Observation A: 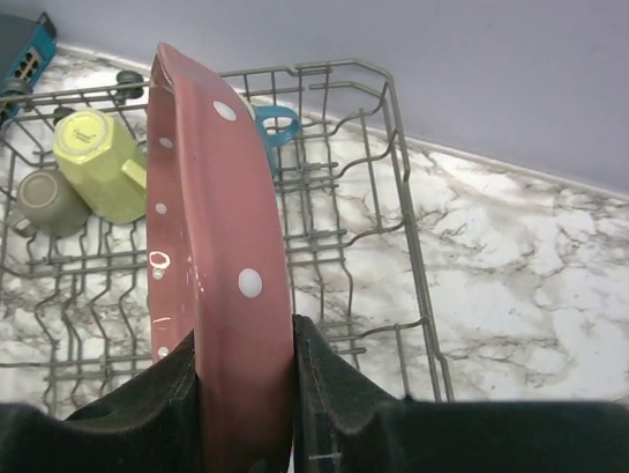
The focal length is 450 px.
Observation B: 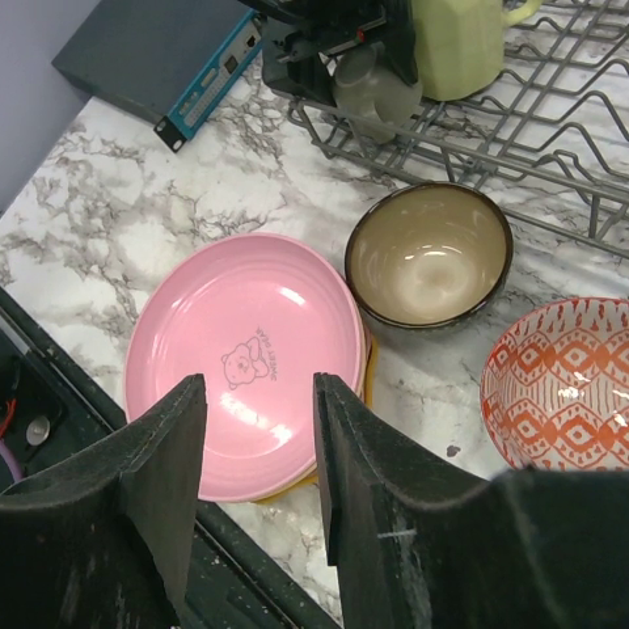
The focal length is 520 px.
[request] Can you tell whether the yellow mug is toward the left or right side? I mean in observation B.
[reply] right
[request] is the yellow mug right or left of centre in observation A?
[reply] left
